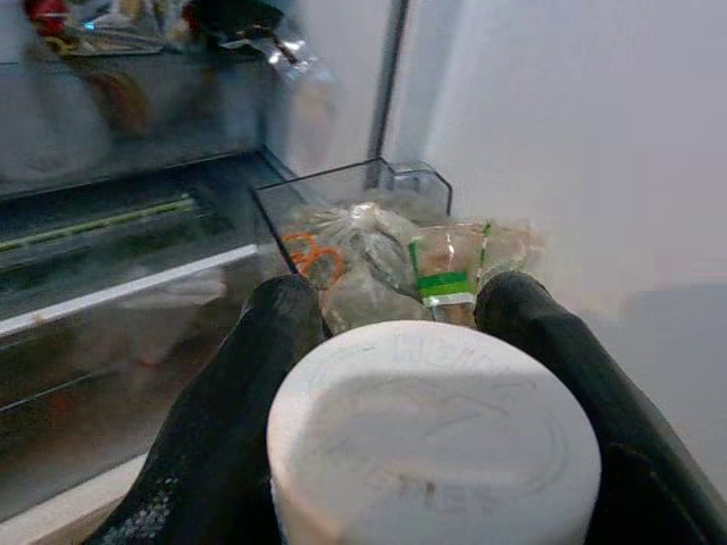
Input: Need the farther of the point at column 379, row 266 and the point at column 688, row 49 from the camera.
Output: The point at column 379, row 266, it's more distant.
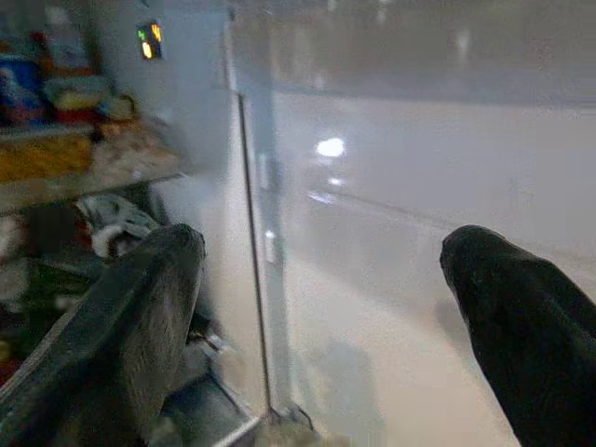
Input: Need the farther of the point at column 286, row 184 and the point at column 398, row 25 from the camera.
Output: The point at column 286, row 184, it's more distant.
